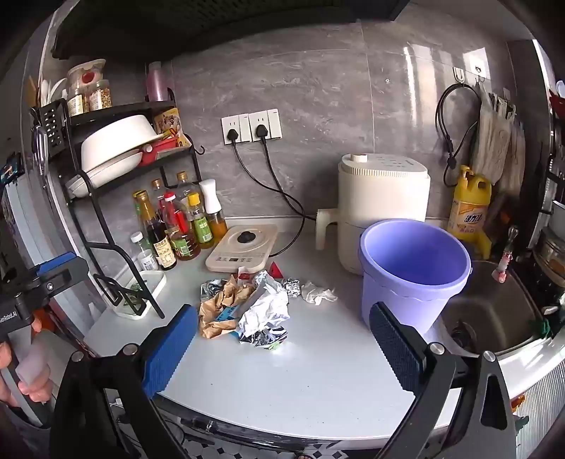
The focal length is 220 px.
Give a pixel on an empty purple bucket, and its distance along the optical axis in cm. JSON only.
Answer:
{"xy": [413, 272], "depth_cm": 39.6}

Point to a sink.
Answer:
(494, 314)

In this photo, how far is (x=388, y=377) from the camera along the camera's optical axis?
27.3 cm

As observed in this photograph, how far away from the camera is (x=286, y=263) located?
1.874ft

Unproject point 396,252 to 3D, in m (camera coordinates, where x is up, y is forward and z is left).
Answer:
(-0.022, 0.397, -0.230)

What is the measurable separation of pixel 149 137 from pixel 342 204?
0.439m

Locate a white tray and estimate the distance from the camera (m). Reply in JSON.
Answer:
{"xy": [154, 284], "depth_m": 0.525}

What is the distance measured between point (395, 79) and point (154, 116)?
74.8cm

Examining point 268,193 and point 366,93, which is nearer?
point 366,93

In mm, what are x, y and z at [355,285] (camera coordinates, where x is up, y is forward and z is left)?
(-99, 470, -167)

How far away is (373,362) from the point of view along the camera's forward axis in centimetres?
30.5

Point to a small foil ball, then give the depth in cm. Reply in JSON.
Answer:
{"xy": [291, 286], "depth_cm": 45.2}

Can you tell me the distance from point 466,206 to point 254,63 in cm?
73.5

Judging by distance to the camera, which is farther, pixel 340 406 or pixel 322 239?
pixel 322 239

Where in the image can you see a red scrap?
(275, 270)

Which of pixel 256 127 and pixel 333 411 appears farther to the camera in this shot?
pixel 256 127

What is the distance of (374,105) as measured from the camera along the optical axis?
1.507ft

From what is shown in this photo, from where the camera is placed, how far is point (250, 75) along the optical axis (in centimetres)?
47.1

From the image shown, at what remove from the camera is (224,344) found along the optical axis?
0.373 meters

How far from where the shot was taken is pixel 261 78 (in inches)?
18.66

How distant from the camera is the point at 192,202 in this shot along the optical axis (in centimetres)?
60.5

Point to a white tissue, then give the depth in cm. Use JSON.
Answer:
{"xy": [318, 293], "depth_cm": 43.4}

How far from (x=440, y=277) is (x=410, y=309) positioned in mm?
139
